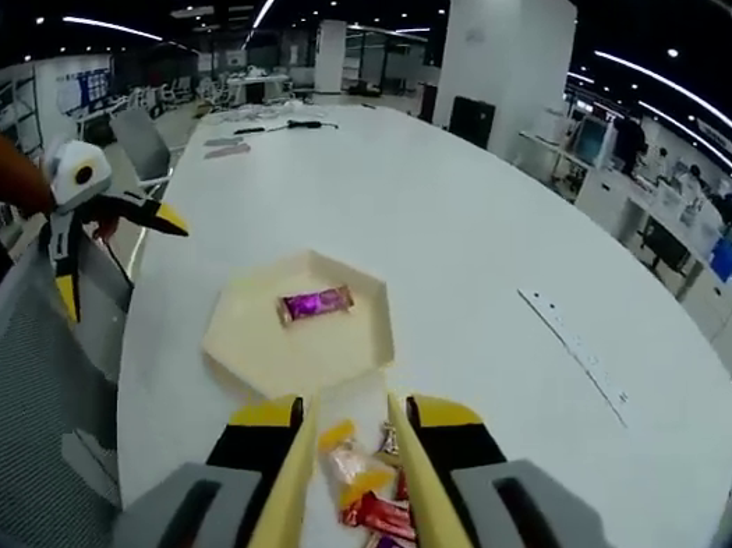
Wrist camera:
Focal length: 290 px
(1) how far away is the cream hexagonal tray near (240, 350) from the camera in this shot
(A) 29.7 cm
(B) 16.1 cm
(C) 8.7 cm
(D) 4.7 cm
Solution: (A) 29.7 cm
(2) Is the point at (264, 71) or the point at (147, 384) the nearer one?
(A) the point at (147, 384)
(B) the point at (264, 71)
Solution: (A) the point at (147, 384)
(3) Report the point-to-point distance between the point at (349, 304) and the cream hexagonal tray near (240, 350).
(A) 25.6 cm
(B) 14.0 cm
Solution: (B) 14.0 cm
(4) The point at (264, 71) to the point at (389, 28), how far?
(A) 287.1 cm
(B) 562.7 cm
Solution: (A) 287.1 cm
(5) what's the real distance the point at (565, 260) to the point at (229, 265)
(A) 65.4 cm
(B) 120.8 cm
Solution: (A) 65.4 cm
